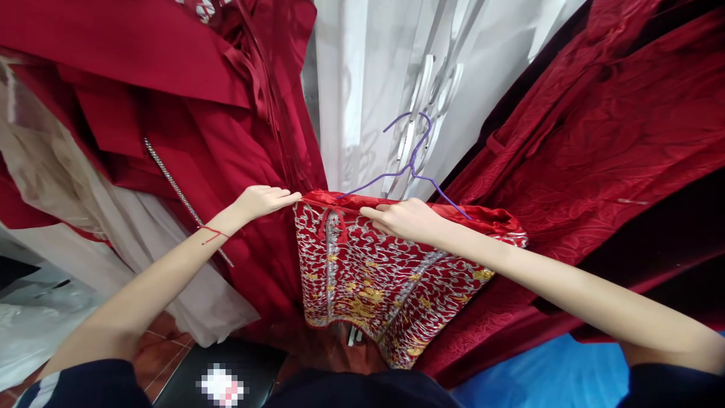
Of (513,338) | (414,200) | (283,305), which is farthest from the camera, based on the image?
(283,305)

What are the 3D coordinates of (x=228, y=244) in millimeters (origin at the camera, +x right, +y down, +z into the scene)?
(-387, 156, 500)

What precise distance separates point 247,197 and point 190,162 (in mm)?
173

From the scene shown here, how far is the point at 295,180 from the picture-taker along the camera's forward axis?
495 mm

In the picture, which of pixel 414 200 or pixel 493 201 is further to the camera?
pixel 493 201

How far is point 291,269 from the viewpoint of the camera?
2.328 feet

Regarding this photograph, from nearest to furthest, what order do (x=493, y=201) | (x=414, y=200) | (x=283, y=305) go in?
(x=414, y=200)
(x=493, y=201)
(x=283, y=305)

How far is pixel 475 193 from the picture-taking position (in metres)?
0.37

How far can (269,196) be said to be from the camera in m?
0.31

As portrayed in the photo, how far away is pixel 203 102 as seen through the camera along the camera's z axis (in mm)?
263

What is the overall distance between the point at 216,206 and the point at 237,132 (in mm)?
234

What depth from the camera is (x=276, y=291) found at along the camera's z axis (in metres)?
0.71

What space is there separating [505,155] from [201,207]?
0.61 m

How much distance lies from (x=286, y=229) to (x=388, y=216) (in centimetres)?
41.4

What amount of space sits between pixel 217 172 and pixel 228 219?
159mm

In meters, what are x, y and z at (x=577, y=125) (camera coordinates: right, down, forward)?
(0.269, -0.133, 0.276)

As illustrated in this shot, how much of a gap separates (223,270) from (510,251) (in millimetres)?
763

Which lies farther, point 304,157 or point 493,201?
point 304,157

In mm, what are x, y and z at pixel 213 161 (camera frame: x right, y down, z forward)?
(-300, -114, 344)

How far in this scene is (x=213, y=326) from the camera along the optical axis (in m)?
0.63

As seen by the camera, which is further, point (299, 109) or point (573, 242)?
point (299, 109)

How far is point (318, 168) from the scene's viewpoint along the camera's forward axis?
572 mm

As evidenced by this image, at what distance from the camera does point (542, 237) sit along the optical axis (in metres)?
0.32
